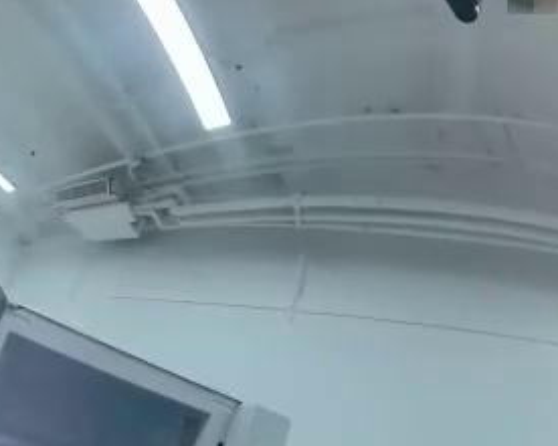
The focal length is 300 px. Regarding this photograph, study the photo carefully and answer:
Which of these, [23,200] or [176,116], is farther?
[23,200]

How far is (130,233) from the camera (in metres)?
3.371

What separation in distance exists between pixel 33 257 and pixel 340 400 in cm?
480.9

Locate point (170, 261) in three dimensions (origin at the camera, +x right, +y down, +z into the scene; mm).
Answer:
(-1150, 381, 3225)

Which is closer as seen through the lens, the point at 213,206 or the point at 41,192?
the point at 213,206

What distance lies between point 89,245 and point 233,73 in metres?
2.851

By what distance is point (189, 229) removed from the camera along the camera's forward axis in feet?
11.643

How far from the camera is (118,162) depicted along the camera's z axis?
2.840 metres

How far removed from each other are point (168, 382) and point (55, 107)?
3.586m

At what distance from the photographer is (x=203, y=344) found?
2440mm

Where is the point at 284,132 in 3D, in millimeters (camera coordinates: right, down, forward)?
(67, -829, 3041)

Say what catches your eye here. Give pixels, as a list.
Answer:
- microwave (85, 422)

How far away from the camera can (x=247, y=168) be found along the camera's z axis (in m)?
3.165

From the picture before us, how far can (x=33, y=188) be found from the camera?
3.268 m

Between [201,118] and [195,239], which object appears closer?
[201,118]

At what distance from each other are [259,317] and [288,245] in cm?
84.0

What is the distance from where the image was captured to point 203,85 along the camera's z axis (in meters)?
2.014

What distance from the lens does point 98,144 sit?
3129mm
